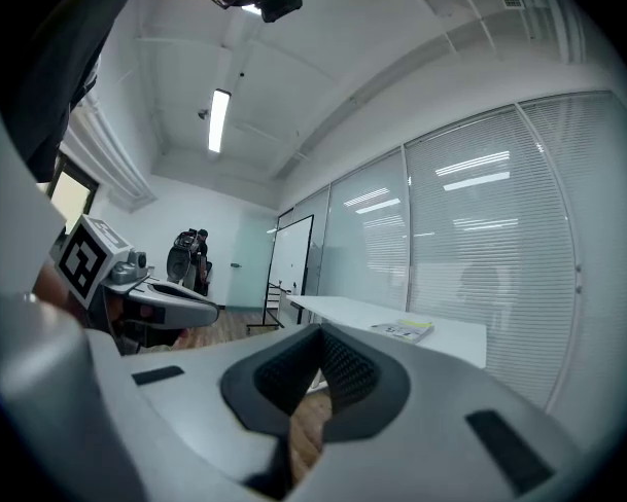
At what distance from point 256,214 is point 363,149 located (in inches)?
103.64

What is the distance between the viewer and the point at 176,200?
2.44m

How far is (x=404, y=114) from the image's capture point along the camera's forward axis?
3.842 ft

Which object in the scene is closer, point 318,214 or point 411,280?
point 411,280

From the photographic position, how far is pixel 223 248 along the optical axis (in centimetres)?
293.5

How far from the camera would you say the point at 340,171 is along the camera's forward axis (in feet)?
6.34

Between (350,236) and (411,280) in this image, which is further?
(350,236)

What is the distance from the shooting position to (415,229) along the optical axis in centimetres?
101.1

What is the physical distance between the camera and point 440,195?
34.31 inches

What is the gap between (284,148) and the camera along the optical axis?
2.78 metres

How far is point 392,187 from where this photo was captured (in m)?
1.23

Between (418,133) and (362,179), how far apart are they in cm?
73.0

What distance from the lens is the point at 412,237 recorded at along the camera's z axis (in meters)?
1.02

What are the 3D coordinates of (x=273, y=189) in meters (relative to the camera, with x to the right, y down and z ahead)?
(-1.013, -1.534, 3.687)

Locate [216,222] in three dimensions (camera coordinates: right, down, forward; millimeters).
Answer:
(-1991, -574, 2887)

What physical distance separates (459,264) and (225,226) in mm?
3575

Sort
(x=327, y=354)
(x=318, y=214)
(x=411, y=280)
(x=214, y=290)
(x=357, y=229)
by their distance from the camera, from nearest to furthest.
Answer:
(x=327, y=354)
(x=411, y=280)
(x=357, y=229)
(x=318, y=214)
(x=214, y=290)

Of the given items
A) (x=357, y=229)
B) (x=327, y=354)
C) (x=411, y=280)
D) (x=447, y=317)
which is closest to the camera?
(x=327, y=354)

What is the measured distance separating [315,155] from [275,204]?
1.55 m

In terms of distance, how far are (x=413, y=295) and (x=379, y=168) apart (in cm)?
124.9

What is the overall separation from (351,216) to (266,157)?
9.006 ft

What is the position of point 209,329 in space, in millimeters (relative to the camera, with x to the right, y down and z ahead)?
(-1503, 1138, 1881)
